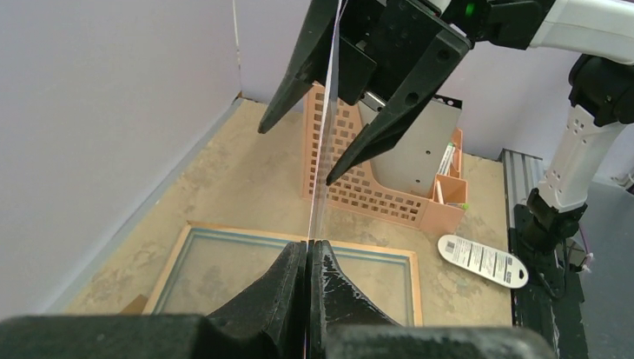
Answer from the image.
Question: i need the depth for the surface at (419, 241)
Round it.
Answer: Roughly 73 centimeters.

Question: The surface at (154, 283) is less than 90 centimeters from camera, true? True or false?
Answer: True

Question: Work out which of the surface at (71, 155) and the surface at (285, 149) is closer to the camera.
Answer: The surface at (71, 155), by the look of it.

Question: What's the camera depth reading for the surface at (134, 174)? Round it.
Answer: Approximately 73 centimeters.

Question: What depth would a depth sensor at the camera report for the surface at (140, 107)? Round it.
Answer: The camera is 70 centimeters from the surface at (140, 107).

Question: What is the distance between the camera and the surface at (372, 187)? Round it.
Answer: Maybe 71 centimeters.

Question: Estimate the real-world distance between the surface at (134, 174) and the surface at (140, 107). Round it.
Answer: My estimate is 13 centimeters.

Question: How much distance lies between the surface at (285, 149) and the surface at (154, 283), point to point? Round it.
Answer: Estimated: 42 centimeters.

